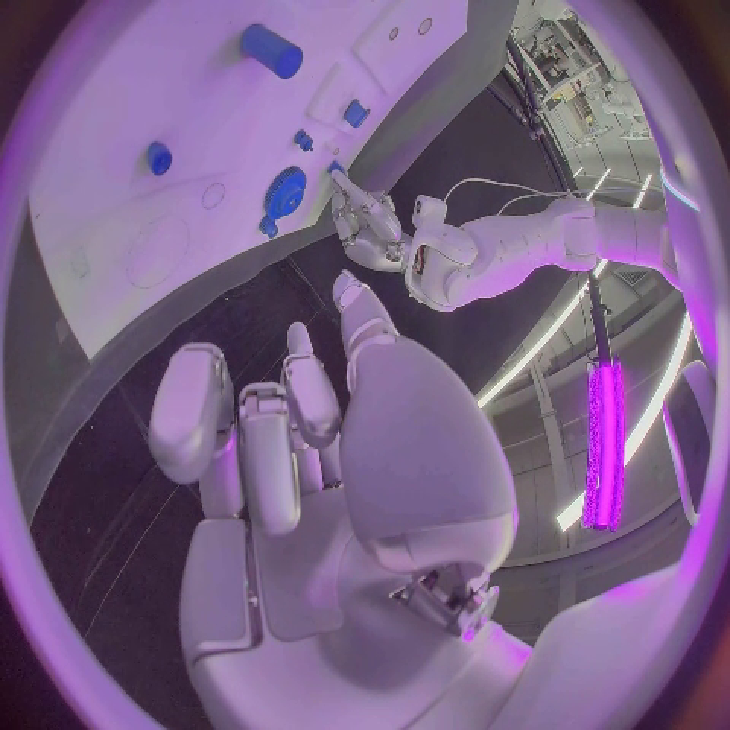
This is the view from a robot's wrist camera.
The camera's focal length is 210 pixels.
nearer of the point at x=242, y=297 and the point at x=349, y=134	point at x=349, y=134
the point at x=204, y=210 depth from viewpoint (centimeters)	13.5
the point at x=522, y=446 compared to the point at x=399, y=304, nearer	point at x=399, y=304
viewer distance to the point at x=495, y=367 (centimeters)	114.4
camera-to-point at x=250, y=338 distance (centimeters)	77.1
